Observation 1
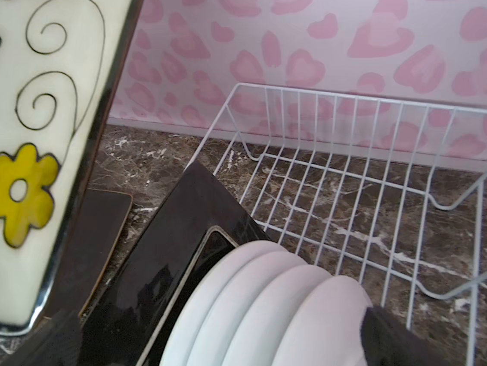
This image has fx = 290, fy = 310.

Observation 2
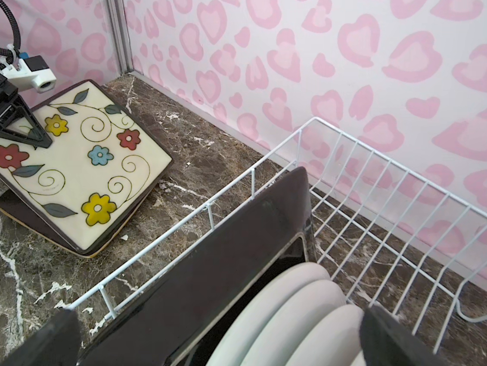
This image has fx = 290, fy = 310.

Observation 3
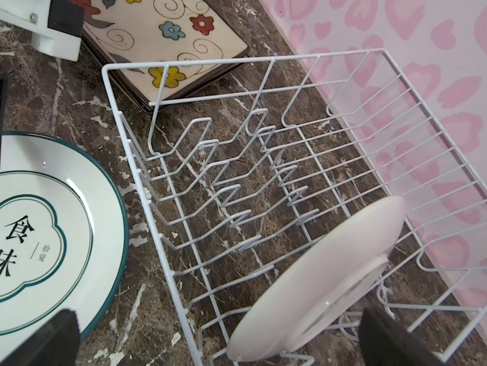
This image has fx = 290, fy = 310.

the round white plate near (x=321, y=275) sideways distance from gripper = right 69 millimeters
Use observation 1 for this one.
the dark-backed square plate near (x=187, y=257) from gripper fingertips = 126 millimeters
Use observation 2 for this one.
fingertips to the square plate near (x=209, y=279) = 100 millimeters
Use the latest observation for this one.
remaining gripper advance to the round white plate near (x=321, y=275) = 80 millimeters
